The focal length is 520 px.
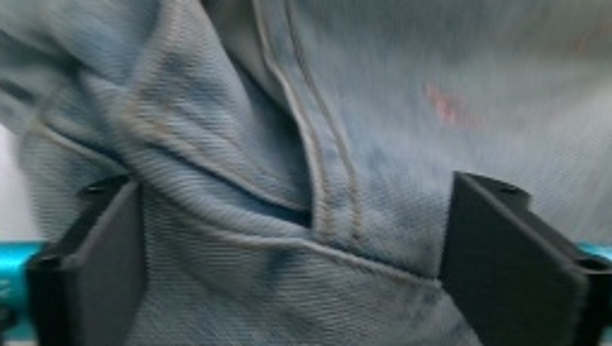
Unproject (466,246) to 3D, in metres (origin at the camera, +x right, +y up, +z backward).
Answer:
(0.030, -0.014, -0.100)

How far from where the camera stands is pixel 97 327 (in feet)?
0.234

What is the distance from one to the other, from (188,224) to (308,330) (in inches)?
1.22

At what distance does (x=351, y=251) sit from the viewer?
110mm

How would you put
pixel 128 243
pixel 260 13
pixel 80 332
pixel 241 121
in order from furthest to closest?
pixel 260 13, pixel 241 121, pixel 128 243, pixel 80 332

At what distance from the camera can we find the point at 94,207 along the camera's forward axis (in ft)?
0.276

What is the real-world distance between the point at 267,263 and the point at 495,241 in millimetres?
43

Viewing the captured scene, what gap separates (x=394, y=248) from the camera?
0.109 meters

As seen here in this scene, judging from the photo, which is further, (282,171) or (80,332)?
(282,171)

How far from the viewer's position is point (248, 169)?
104mm

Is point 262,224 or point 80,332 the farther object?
point 262,224

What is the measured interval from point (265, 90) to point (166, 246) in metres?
0.051

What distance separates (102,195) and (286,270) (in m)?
0.043

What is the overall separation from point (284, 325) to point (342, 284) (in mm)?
17

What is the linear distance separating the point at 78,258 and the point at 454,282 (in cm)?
7.0

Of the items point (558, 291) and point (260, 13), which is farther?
point (260, 13)

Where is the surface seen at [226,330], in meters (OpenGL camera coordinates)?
(-0.015, -0.030, -0.098)

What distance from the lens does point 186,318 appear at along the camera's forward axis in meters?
0.098

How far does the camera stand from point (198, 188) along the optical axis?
0.319 ft

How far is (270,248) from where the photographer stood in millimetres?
108

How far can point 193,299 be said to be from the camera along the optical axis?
99 millimetres

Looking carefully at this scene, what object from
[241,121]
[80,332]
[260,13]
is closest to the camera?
[80,332]

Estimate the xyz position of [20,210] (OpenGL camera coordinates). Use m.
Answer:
(-0.092, -0.012, -0.159)
